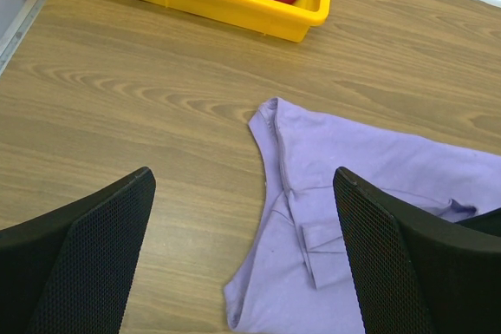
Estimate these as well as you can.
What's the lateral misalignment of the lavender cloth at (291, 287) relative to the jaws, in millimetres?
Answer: 39 millimetres right
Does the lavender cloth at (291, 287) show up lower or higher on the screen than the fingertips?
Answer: lower
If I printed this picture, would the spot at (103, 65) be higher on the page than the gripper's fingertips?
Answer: yes
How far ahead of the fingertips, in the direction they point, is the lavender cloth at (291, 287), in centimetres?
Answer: ~1 centimetre
